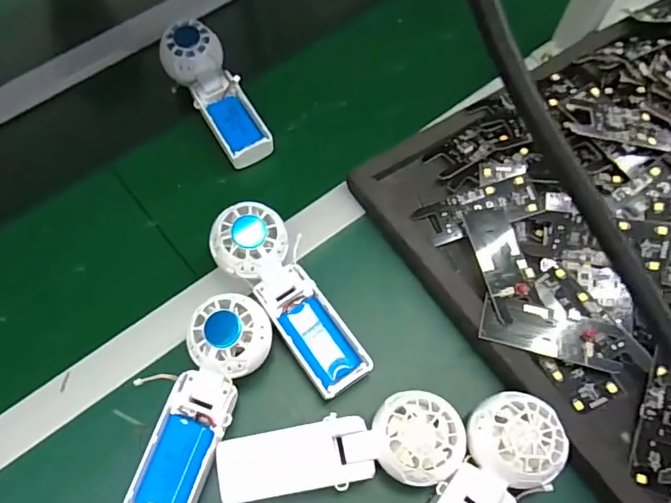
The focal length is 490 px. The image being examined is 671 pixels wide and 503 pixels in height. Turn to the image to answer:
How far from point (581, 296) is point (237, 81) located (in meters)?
0.379

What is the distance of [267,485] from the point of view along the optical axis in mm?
335

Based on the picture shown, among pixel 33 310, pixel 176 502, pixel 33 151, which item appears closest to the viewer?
pixel 176 502

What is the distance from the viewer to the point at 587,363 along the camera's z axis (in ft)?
1.271

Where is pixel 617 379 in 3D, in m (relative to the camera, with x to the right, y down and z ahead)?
(0.210, 0.098, 0.383)

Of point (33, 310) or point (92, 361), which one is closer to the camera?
point (92, 361)

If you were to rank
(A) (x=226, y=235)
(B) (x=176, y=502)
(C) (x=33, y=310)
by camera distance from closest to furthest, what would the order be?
1. (B) (x=176, y=502)
2. (A) (x=226, y=235)
3. (C) (x=33, y=310)

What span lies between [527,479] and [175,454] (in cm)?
24.4

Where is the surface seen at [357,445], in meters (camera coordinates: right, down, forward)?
(0.015, 0.141, 0.345)

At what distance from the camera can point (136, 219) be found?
0.465 meters

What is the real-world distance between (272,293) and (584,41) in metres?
0.415

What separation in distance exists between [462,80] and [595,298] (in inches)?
10.70

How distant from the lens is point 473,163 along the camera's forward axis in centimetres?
46.7

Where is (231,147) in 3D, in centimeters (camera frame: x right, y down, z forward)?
(-10.3, -10.0, 47.9)

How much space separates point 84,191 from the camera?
468mm

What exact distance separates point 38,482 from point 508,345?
377mm

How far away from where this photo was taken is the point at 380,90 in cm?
54.7

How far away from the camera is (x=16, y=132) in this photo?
59.4 centimetres

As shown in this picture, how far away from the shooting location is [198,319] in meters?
0.354

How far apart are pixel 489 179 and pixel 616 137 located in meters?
0.101

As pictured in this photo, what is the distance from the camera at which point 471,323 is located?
0.393m

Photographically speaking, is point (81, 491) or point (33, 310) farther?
point (33, 310)

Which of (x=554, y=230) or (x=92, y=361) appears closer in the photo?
(x=92, y=361)
